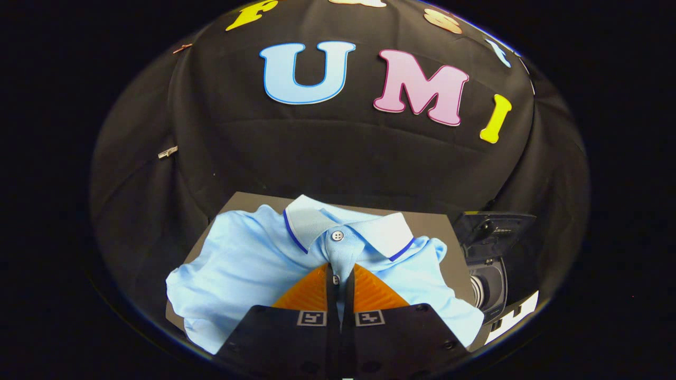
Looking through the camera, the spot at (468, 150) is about 59.4 cm away.
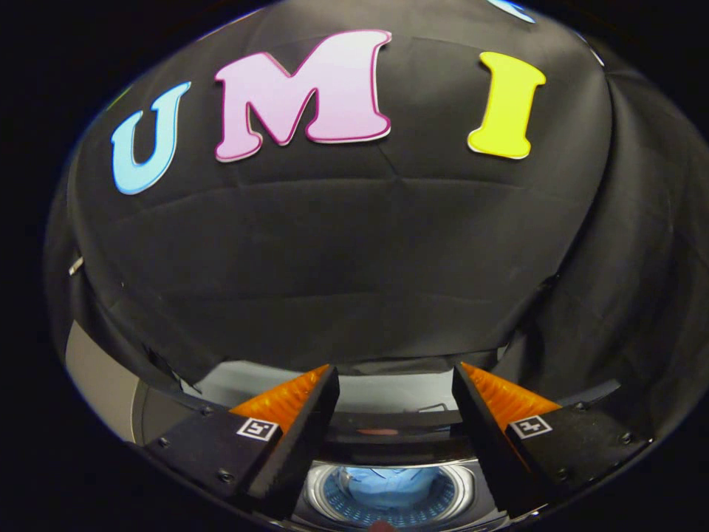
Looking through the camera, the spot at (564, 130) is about 28.3 cm away.
